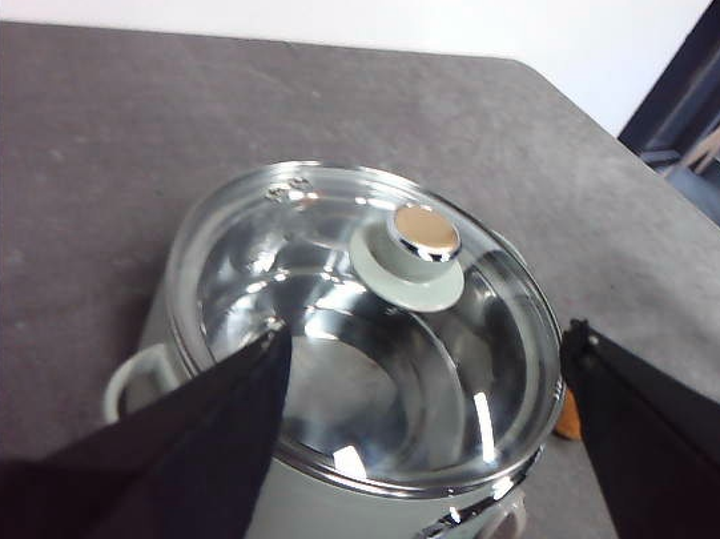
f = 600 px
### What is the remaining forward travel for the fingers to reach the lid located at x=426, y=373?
~0.273 metres

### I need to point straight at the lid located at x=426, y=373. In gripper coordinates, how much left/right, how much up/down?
0.002 metres left / 0.197 metres down

